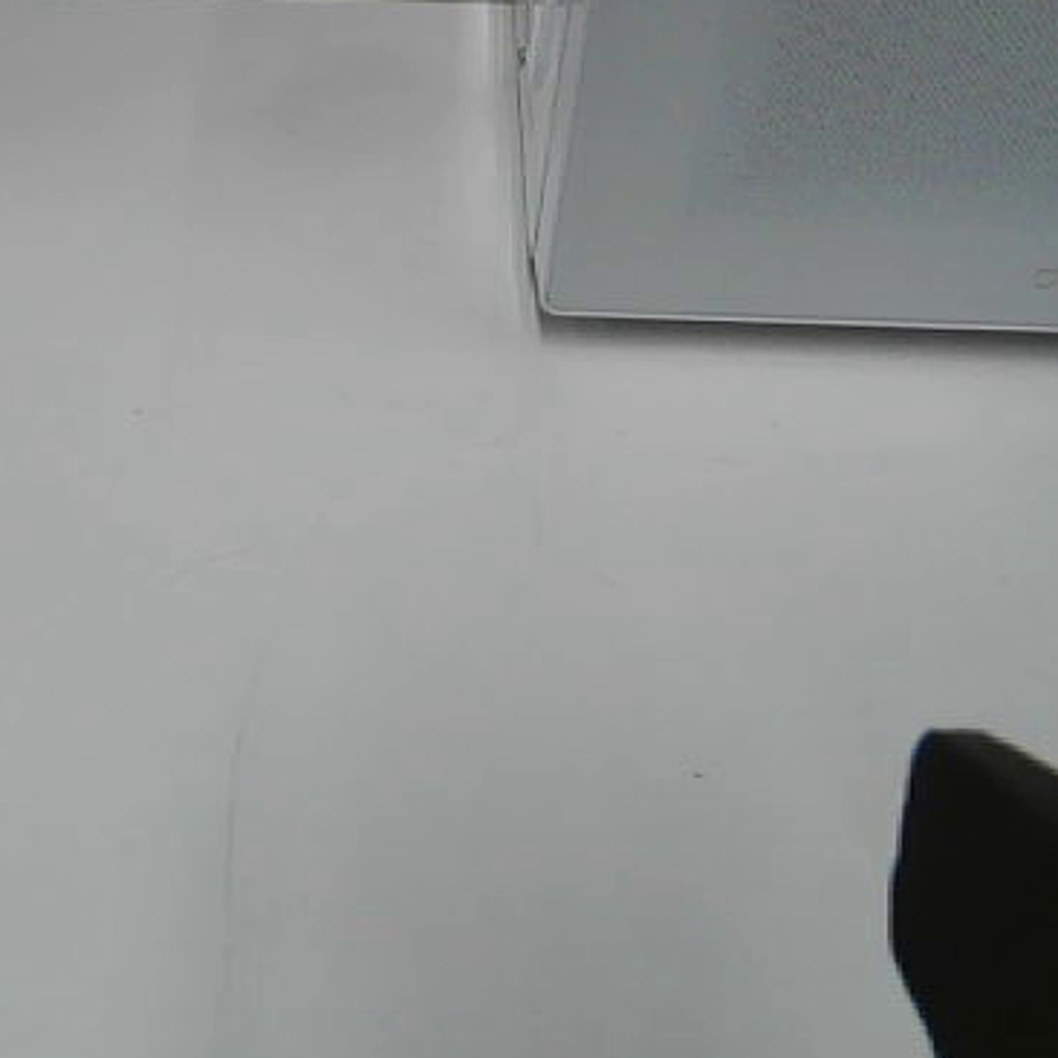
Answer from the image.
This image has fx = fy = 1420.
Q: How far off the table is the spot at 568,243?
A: 4.9cm.
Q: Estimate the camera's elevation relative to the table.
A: 35.2cm.
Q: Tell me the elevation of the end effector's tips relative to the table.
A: 24.0cm.
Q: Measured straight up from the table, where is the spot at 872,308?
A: 1.9cm.
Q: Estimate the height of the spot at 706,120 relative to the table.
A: 9.7cm.
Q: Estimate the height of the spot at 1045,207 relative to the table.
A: 6.5cm.
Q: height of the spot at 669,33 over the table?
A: 12.8cm.
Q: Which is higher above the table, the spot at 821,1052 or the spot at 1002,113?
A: The spot at 1002,113.
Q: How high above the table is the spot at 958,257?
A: 4.3cm.
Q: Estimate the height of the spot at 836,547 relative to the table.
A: 0.0cm.
